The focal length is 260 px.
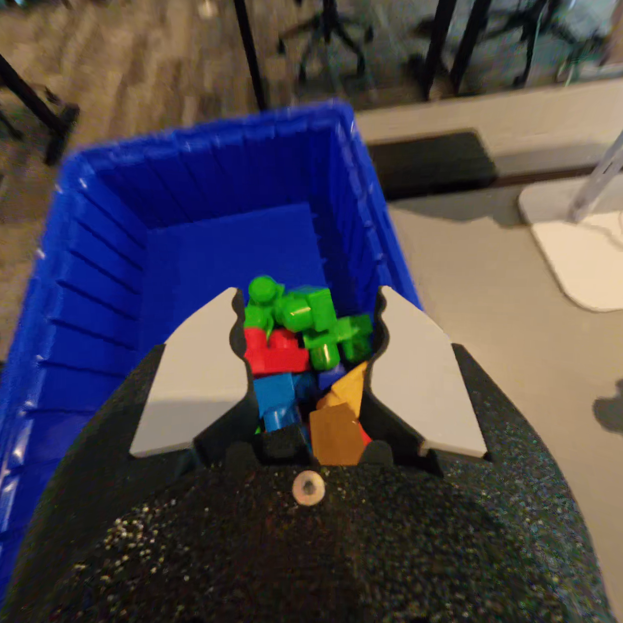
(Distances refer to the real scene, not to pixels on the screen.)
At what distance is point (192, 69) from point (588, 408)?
2715 mm

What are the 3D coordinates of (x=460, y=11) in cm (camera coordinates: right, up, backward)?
(111.2, 224.5, -195.4)

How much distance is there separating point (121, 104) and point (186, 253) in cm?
228.9

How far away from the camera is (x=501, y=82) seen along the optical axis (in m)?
1.582

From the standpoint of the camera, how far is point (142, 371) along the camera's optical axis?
78 mm

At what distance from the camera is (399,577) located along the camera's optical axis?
39 mm

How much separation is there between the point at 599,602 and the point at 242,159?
329 millimetres

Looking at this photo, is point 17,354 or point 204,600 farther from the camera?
point 17,354

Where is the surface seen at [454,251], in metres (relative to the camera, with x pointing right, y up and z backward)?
(0.163, 0.069, -0.300)

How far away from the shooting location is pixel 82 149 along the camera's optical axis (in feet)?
0.818

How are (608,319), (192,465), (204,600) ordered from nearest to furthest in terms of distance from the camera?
(204,600)
(192,465)
(608,319)

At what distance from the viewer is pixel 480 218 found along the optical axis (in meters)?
0.314

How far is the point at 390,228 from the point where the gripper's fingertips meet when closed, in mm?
93

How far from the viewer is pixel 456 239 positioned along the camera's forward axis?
305 millimetres

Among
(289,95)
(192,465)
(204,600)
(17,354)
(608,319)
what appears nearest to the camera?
(204,600)

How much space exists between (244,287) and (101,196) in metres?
0.164

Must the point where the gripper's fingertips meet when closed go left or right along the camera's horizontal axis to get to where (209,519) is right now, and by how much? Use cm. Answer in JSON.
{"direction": "left", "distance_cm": 1.7}

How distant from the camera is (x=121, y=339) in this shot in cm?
25.2

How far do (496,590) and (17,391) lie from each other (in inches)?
9.86

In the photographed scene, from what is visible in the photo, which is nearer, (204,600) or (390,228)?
(204,600)

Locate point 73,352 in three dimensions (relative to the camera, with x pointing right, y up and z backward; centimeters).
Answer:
(-18.5, -3.2, -20.4)

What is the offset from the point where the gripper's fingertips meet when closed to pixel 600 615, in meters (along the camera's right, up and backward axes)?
(0.043, -0.056, 0.104)

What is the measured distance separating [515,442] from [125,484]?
8.5 cm

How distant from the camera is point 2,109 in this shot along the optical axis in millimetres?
1841

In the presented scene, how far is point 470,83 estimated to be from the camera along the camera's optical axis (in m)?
1.603

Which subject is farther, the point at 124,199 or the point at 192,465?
the point at 124,199

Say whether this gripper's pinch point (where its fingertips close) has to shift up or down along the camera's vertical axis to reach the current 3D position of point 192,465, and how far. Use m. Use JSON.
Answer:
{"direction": "down", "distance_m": 0.048}
